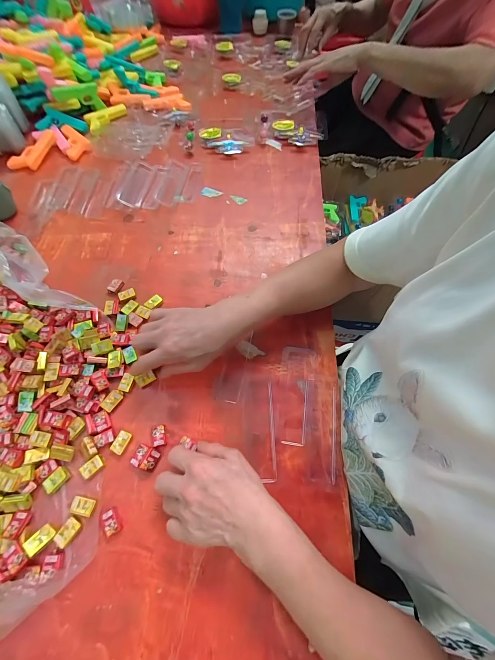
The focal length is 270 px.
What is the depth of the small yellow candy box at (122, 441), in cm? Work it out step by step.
Edges: (127, 431), (114, 453)
True size ~ 3.3 cm
Size in pixels = sqrt((127 - 114)**2 + (453 - 431)**2) = 26 px
Depth = focal length * true size / size in pixels = 270 * 3.3 / 26 = 34.3 cm
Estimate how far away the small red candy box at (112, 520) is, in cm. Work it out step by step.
Edges: (106, 510), (115, 535)
True size ~ 2.9 cm
Size in pixels = sqrt((115 - 106)**2 + (535 - 510)**2) = 27 px
Depth = focal length * true size / size in pixels = 270 * 2.9 / 27 = 29.0 cm
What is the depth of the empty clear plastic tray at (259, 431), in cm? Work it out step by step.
Edges: (258, 379), (263, 483)
True size ~ 13.6 cm
Size in pixels = sqrt((263 - 258)**2 + (483 - 379)**2) = 104 px
Depth = focal length * true size / size in pixels = 270 * 13.6 / 104 = 35.3 cm
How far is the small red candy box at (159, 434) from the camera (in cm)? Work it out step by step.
Edges: (157, 425), (159, 447)
True size ~ 2.8 cm
Size in pixels = sqrt((159 - 157)**2 + (447 - 425)**2) = 22 px
Depth = focal length * true size / size in pixels = 270 * 2.8 / 22 = 34.4 cm
